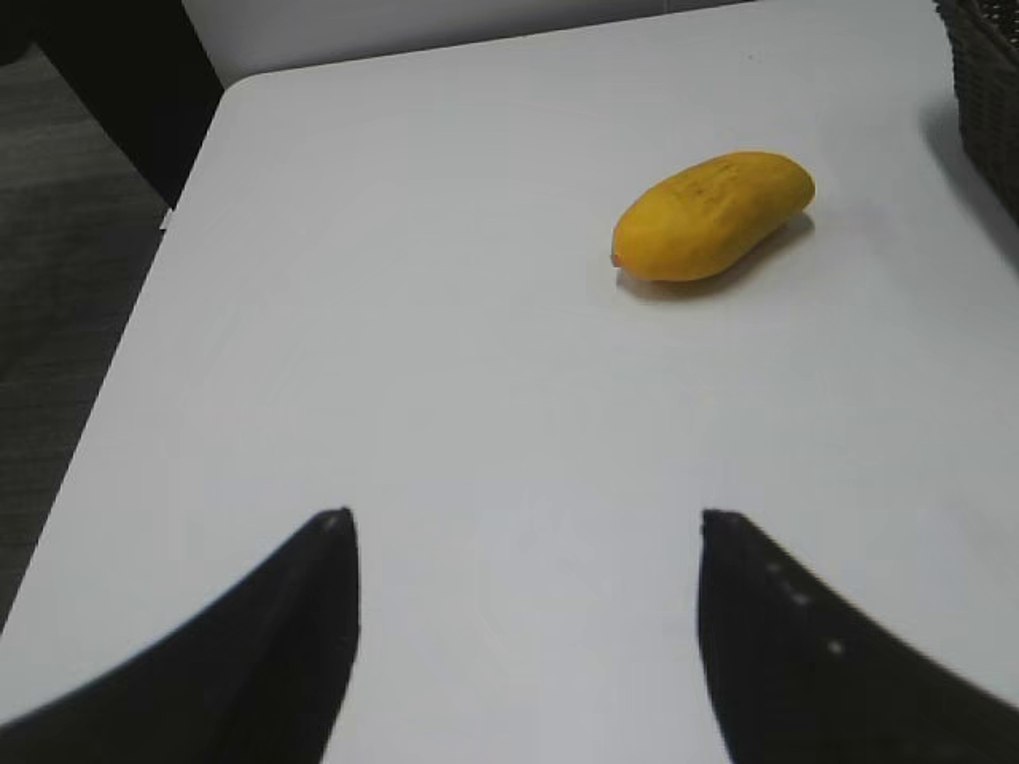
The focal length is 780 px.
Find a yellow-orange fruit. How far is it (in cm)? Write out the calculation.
Location: (714, 217)
Opposite edges: (629, 276), (784, 155)
Apparent span = sqrt((784 - 629)^2 + (276 - 155)^2) = 197 px
Physical span: about 11.5 cm
Depth = focal length * physical span / apparent span = 780 * 11.5 / 197 = 45.5 cm
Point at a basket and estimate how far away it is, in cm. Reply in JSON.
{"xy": [983, 48], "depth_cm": 39.6}
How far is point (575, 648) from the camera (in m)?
0.33
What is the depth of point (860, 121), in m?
0.54
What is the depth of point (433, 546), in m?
0.37
